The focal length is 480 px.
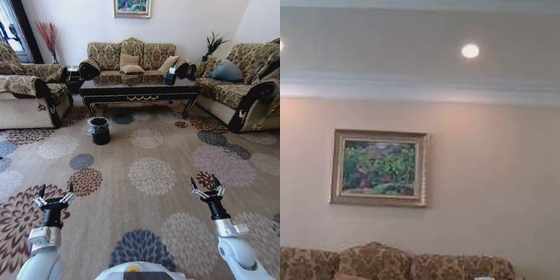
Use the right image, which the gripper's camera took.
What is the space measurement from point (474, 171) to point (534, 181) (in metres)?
0.50

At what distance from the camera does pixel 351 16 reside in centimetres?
349.8

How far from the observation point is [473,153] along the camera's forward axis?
419.0 centimetres

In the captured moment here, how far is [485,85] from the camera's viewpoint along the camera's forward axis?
4411 mm

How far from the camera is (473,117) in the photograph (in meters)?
4.31

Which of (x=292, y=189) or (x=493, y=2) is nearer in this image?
(x=493, y=2)

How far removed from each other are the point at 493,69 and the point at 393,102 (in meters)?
0.87

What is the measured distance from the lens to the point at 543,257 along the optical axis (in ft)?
12.90

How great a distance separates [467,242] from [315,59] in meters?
1.96

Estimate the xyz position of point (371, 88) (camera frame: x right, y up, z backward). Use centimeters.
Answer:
(-43.2, 44.1, -428.1)

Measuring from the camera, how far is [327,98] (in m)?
4.22

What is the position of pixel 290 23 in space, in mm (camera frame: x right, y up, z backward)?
(-954, 852, -3554)

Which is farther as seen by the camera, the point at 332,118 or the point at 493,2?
the point at 332,118

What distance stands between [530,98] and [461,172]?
3.033ft

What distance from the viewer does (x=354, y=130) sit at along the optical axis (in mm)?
4110

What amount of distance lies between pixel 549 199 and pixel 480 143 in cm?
73.1

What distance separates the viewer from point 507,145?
167.29 inches

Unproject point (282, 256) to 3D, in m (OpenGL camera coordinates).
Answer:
(-1.010, -0.857, -3.408)

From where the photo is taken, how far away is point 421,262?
139.04 inches

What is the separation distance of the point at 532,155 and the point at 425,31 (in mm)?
1411
